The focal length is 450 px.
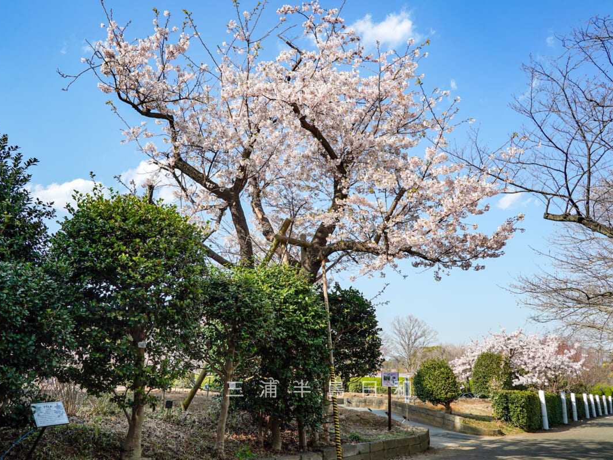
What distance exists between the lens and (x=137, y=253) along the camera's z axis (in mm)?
5826

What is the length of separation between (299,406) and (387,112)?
758 cm

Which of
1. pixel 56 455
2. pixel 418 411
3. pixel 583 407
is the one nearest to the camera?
pixel 56 455

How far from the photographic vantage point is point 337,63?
11.4m

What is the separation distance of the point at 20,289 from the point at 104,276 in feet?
3.53

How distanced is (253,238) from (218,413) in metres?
4.67

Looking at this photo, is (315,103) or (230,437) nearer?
(230,437)

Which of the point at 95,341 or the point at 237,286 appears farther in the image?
the point at 237,286

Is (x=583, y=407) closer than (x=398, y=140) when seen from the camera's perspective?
No

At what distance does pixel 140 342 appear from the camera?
5.86m

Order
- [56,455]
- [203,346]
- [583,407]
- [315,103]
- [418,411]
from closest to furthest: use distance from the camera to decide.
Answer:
1. [56,455]
2. [203,346]
3. [315,103]
4. [418,411]
5. [583,407]

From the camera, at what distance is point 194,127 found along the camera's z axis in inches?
447

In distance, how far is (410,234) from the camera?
32.3 feet

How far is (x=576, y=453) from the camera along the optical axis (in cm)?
1030

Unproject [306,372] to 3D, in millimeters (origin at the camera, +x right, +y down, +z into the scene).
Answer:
(2, 2563, 8112)

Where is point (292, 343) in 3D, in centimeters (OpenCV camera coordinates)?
(-25, 196, 778)

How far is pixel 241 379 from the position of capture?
26.0 ft

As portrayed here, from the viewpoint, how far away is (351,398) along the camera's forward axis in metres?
20.3

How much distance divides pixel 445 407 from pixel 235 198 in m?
11.4

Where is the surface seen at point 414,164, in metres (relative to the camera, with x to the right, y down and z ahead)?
(2.54, -1.55, 10.53)

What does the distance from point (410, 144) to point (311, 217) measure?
126 inches

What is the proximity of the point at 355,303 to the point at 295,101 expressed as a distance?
4.80 m

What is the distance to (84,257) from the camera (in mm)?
5538
